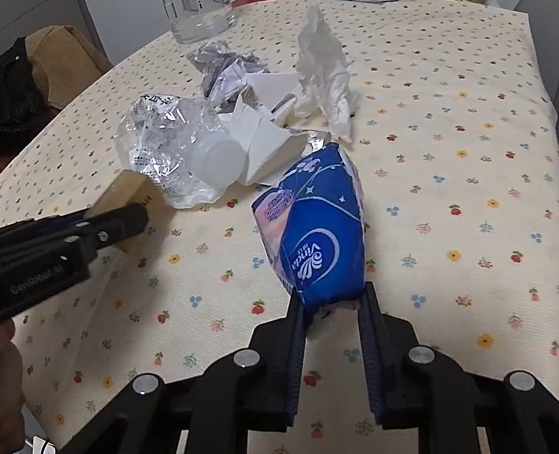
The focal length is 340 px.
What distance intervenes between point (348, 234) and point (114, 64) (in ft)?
6.555

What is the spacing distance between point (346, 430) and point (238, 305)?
0.084 metres

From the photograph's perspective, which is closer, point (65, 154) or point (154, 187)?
point (154, 187)

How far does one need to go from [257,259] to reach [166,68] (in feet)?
1.313

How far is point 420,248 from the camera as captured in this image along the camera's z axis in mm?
169

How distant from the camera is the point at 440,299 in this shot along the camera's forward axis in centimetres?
14.8

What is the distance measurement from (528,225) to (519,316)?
6.1 centimetres

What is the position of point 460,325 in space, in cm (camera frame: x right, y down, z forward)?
(8.3, 4.8, 13.7)

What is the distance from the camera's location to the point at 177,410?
6.9 cm

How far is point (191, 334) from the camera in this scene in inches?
6.64

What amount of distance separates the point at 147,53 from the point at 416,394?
2.202 feet

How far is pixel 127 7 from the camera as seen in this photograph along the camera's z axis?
4.157 ft

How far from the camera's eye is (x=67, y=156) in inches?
13.69

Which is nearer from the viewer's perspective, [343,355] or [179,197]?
[343,355]

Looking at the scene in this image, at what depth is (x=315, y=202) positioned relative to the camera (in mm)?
121

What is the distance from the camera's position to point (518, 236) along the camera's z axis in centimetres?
15.5

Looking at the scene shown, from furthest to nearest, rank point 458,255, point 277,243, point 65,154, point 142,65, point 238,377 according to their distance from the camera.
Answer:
point 142,65 → point 65,154 → point 458,255 → point 277,243 → point 238,377

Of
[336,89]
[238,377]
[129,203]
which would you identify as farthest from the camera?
[336,89]

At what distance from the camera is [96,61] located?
637 mm

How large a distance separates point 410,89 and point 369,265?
189 millimetres

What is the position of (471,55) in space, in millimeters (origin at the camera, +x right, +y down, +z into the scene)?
(213, -195, 298)

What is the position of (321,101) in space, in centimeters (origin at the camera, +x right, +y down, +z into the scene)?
(2.8, -8.8, 22.2)
